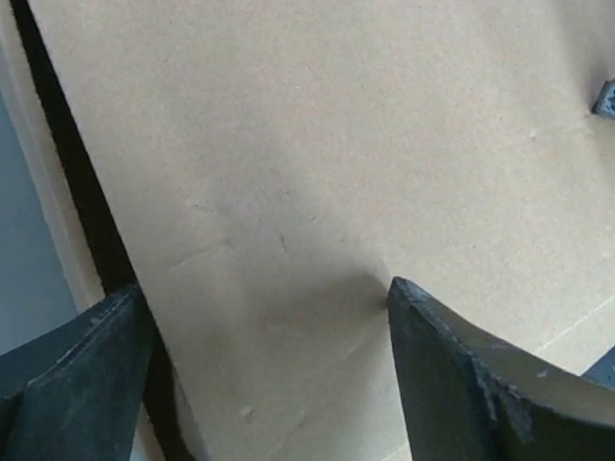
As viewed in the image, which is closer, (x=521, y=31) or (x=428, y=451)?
(x=428, y=451)

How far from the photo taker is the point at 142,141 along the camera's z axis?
0.405ft

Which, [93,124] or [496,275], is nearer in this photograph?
[93,124]

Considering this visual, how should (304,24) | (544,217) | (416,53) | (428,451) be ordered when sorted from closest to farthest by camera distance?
(428,451) → (304,24) → (416,53) → (544,217)

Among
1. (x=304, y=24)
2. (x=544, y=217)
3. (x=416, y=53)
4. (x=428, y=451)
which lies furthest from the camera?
(x=544, y=217)

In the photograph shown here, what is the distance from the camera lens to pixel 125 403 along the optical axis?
11.8 centimetres

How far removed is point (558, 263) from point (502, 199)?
3.3cm

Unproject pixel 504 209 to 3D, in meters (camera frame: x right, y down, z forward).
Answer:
(0.063, -0.007, 0.184)

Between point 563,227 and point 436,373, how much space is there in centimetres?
11.2

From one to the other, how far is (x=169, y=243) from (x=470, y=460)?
7.5 centimetres

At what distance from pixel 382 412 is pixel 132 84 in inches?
4.17

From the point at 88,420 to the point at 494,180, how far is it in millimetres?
141

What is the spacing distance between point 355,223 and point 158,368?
64 millimetres

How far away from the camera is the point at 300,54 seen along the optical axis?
0.148 metres

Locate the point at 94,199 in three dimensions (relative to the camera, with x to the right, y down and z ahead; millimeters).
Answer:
(-53, -8, 134)

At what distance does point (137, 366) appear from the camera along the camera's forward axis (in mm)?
128

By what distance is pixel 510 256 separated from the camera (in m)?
0.183

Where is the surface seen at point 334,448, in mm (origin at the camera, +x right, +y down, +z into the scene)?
(7, 56, 144)

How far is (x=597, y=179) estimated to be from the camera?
0.209 meters

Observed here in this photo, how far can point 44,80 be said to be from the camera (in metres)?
0.125

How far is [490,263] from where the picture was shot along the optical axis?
0.583 feet

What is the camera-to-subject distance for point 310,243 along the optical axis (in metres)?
0.145

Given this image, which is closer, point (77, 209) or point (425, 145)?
point (77, 209)
